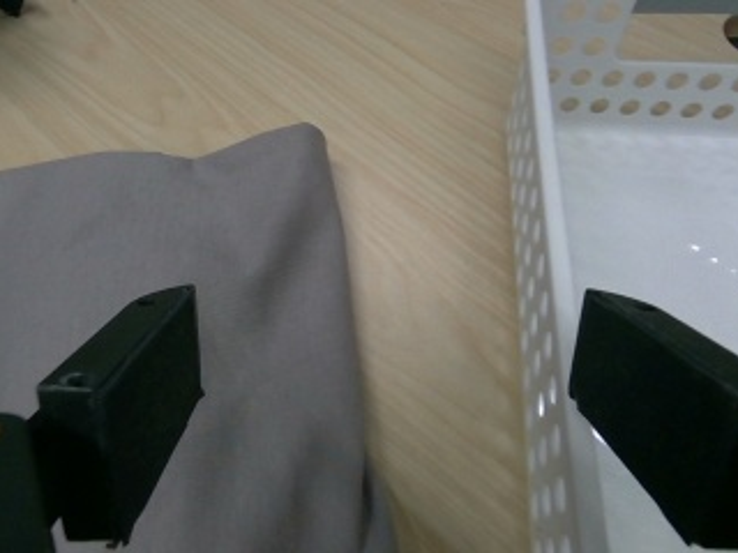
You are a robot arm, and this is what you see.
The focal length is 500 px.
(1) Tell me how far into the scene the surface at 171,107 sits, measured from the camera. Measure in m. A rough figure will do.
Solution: 0.27 metres
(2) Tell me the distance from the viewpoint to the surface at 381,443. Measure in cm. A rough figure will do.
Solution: 19 centimetres
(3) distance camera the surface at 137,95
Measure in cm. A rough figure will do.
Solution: 28 centimetres
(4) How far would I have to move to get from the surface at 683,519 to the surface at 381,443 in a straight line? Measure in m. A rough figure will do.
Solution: 0.12 metres
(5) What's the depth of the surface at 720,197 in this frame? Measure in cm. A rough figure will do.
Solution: 24 centimetres
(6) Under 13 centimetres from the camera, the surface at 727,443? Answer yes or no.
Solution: yes
